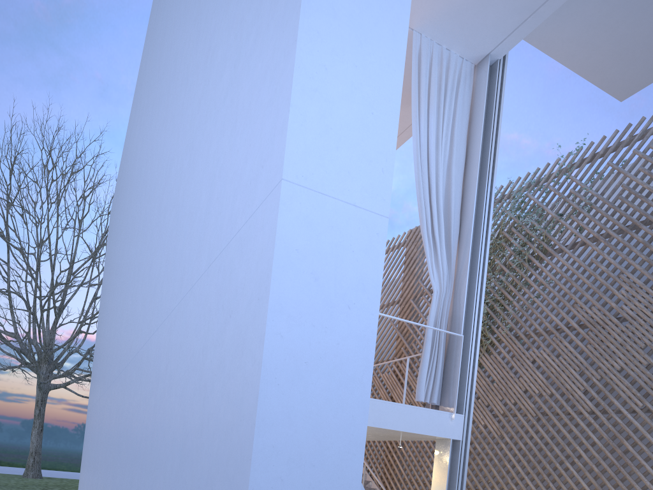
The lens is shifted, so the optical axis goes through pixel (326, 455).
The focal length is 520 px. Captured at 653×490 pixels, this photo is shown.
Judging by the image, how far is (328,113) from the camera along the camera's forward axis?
82cm

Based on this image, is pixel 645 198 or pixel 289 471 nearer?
pixel 289 471

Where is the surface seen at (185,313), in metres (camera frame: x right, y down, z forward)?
(-0.37, -0.37, 1.38)

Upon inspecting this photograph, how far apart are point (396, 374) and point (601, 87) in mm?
3519

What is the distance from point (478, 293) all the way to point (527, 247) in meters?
2.43

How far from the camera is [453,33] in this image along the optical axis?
10.7 feet

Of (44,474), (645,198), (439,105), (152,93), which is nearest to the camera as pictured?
(152,93)

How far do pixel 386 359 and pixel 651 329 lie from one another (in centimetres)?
335

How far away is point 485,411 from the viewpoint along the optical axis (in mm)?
5398

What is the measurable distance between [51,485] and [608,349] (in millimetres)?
10588

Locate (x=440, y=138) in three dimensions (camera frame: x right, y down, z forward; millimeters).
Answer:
(727, -2025, 3351)

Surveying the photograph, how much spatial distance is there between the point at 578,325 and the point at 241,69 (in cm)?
429

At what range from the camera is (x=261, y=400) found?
0.78 meters

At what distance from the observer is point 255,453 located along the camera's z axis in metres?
0.78

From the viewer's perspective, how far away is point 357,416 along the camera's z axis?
85cm

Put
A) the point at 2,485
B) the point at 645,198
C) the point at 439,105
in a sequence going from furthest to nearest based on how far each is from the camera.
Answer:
the point at 2,485, the point at 645,198, the point at 439,105

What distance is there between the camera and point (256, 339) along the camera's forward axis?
814mm

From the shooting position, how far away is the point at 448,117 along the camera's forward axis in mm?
3417

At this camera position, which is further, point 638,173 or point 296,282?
point 638,173

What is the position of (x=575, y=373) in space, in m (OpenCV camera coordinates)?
(2.18, -0.72, 4.60)

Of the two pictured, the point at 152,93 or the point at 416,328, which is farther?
the point at 416,328

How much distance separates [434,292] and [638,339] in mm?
1968

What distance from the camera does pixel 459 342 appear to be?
3353mm
